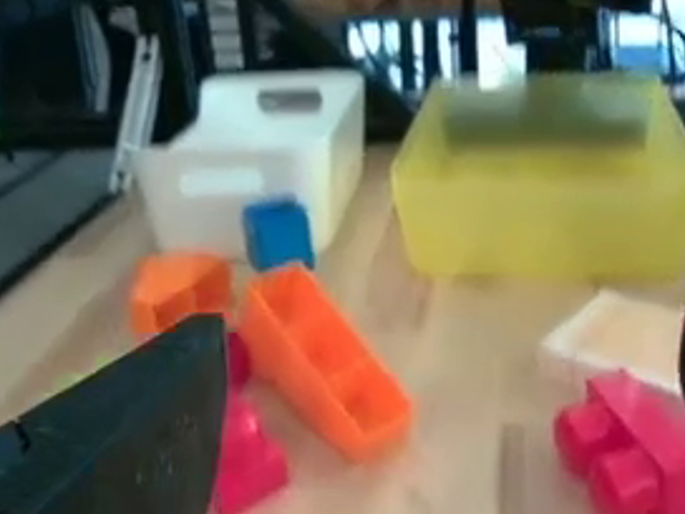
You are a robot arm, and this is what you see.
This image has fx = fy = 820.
- Point (177,505) is how far from the camera?
[A] 142 millimetres
[B] 89 millimetres
[C] 56 millimetres
- B
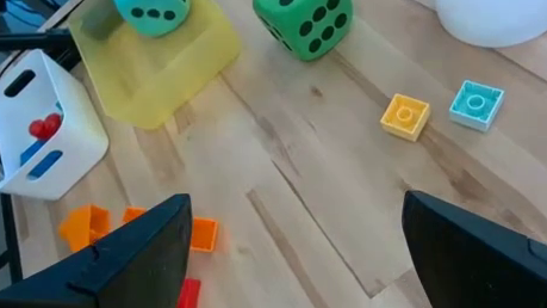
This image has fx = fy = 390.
- Point (174,100) is how far from the camera?
[A] 281 millimetres
[B] 487 millimetres
- B
